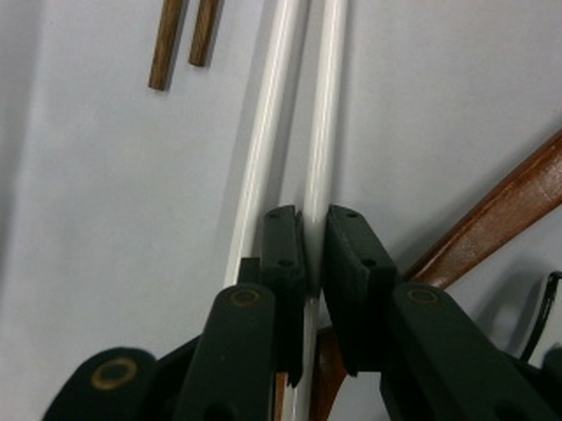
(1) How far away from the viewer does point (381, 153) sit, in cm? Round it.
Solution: 11 cm
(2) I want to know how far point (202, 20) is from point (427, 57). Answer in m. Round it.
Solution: 0.06 m
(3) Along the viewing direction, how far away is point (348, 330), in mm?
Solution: 76 mm
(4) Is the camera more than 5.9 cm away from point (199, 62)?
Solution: yes
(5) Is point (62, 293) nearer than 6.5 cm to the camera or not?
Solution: no
